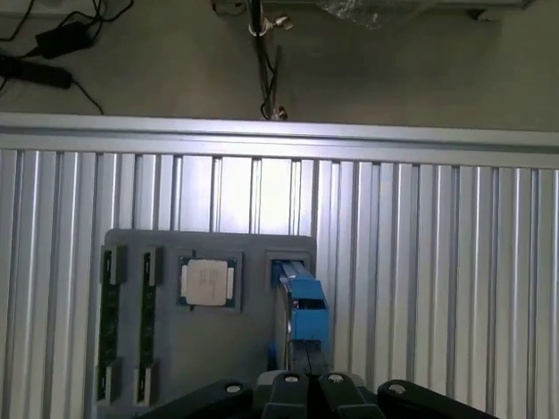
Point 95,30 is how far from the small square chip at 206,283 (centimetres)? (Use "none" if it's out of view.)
124

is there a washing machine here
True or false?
false

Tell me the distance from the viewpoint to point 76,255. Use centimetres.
34

